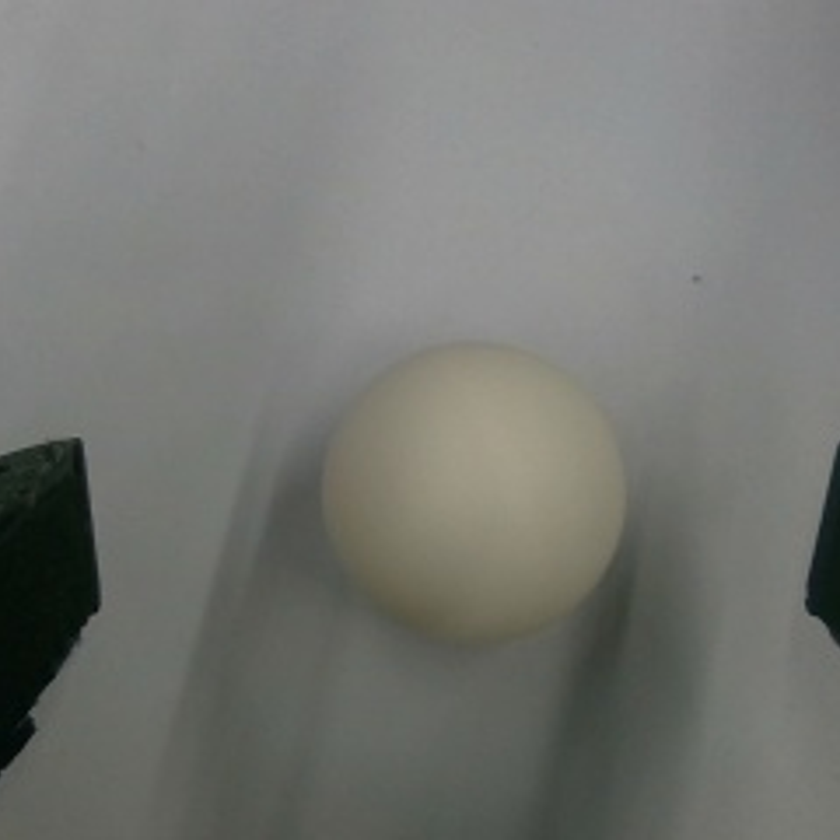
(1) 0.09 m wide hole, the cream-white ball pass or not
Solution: Yes.
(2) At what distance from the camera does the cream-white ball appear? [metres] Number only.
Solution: 0.088
